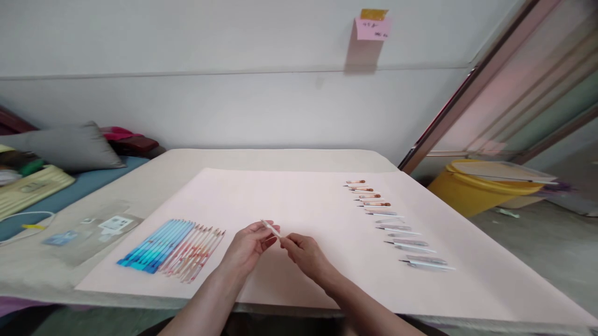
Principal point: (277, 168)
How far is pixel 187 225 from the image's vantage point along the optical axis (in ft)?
1.44

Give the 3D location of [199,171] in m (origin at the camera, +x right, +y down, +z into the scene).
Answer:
(-0.369, 0.018, 0.700)

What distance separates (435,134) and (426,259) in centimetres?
89.2

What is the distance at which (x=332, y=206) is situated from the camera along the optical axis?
1.619 feet

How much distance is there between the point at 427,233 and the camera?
40.5 centimetres

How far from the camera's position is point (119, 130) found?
79.5cm

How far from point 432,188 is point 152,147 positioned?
1835mm

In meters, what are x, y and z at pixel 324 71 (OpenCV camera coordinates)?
(0.201, -0.555, 0.632)

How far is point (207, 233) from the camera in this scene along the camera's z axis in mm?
412

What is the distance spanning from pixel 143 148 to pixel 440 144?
2.26m

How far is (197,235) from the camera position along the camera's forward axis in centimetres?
40.8

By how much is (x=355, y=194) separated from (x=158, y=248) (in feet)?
2.06

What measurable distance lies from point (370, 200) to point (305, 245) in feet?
1.14

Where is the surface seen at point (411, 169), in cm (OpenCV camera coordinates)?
(93.2, 0.4, 103.1)

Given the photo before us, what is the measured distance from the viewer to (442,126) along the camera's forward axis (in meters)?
0.78

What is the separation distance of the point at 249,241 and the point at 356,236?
0.973 ft

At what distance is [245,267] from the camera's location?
26.3 centimetres

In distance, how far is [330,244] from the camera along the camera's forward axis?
38.7 centimetres
